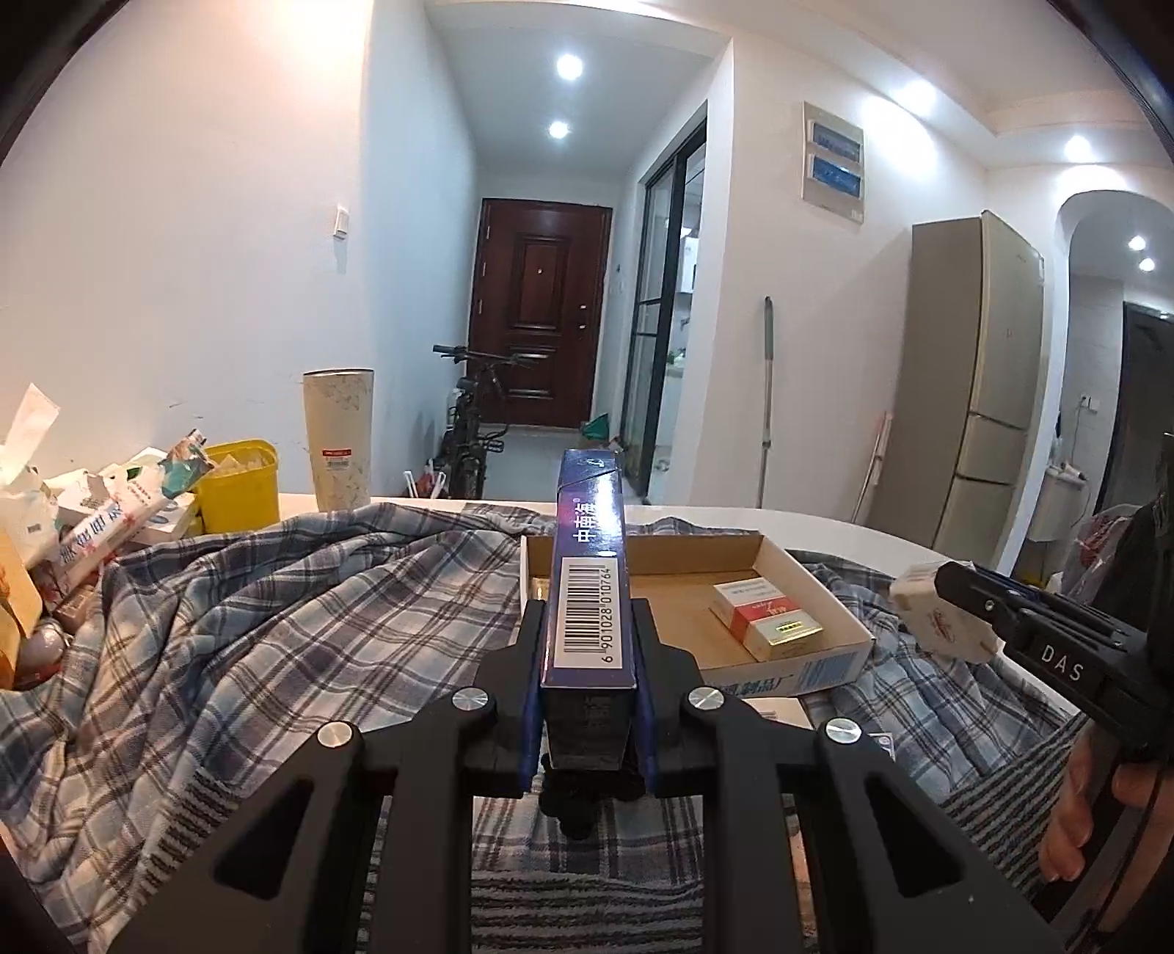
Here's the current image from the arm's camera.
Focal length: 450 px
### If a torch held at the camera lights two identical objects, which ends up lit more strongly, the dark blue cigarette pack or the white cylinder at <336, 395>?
the dark blue cigarette pack

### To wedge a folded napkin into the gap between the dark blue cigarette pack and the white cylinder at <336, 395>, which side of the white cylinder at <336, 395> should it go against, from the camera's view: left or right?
right

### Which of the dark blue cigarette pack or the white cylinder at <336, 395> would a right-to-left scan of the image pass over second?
the white cylinder

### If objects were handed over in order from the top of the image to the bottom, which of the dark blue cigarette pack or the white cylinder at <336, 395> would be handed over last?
the dark blue cigarette pack

